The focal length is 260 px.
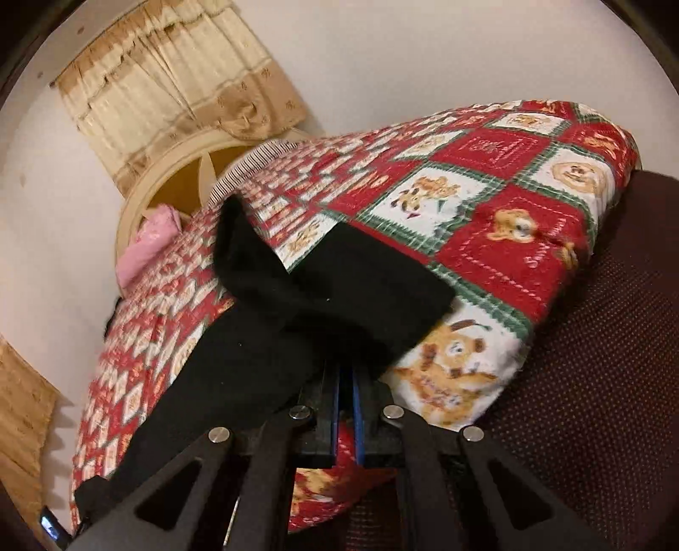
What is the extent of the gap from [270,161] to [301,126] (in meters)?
0.576

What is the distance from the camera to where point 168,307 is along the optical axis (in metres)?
0.535

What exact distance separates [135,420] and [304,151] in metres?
1.150

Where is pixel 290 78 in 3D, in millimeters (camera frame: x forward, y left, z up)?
(1411, 379, 1564)

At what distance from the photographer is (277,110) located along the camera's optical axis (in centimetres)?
148.2

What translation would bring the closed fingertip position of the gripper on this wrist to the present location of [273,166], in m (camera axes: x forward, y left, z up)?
(1.021, 0.337, 0.654)

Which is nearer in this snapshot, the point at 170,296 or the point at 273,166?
the point at 170,296

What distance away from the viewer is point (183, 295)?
0.523 metres

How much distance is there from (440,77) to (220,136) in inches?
55.97

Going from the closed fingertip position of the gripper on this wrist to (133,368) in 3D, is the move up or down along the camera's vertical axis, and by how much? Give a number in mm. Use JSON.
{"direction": "down", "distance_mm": 137}

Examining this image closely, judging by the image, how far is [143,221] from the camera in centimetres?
142.9

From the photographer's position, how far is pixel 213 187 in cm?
140.2

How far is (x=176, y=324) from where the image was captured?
0.430 meters

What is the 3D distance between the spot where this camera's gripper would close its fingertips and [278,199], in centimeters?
59.5

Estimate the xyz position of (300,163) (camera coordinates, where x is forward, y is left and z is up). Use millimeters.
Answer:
(849, 149, 458)

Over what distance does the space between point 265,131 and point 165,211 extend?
86.5 centimetres

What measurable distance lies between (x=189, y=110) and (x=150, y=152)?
1.330 feet

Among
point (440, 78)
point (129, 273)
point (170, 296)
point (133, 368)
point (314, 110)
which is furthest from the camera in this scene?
point (314, 110)

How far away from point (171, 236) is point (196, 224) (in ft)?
0.890

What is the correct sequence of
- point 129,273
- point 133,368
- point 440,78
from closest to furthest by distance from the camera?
point 133,368
point 440,78
point 129,273

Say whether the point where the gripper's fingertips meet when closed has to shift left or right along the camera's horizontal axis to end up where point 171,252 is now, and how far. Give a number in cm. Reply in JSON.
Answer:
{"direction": "left", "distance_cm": 82.8}

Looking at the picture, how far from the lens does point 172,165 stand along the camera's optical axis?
136.7 cm

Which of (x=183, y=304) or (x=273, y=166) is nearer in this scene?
(x=183, y=304)

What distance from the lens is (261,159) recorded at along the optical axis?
4.464ft

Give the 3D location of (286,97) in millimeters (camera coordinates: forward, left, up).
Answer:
(1463, 401, 1392)

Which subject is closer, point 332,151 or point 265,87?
point 332,151

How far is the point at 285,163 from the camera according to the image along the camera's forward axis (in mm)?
1029
